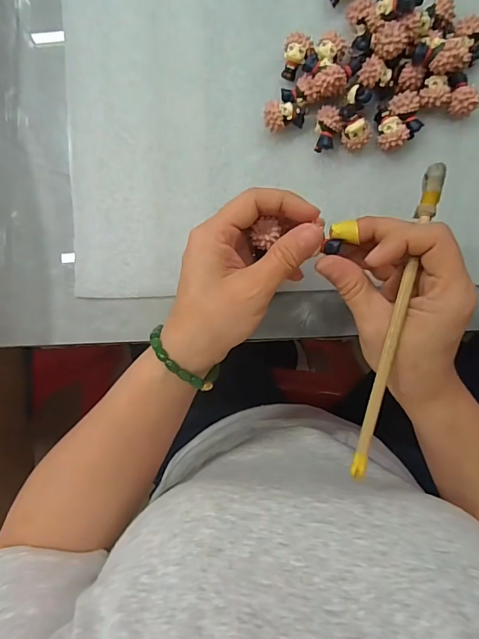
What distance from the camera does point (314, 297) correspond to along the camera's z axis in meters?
0.324

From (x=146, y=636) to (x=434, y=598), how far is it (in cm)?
13.5

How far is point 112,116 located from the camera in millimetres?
325

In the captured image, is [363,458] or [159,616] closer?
[159,616]

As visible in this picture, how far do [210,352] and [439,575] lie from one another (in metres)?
0.163

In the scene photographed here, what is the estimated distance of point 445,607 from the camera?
0.647 feet

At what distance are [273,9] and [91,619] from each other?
1.316 feet

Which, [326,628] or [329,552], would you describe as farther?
[329,552]

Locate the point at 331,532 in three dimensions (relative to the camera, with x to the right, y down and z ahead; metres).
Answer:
(0.051, 0.117, 0.233)

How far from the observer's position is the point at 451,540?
0.230 m

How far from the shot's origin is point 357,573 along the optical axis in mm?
214

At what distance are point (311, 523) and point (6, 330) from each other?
0.894 feet

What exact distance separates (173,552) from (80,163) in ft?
0.918

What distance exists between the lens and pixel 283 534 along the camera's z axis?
0.230 m

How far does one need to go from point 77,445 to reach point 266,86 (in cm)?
29.0

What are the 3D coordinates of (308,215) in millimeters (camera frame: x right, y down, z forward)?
(41, -61, 248)

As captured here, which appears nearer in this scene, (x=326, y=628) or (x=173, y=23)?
(x=326, y=628)

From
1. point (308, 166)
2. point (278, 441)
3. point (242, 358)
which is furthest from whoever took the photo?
point (242, 358)

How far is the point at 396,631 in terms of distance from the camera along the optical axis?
190 millimetres

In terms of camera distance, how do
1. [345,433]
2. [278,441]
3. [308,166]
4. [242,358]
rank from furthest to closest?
[242,358], [345,433], [278,441], [308,166]

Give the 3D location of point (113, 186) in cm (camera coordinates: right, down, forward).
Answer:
(-9.7, -10.3, 32.7)

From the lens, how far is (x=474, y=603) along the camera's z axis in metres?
0.199

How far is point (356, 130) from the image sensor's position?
0.966 ft
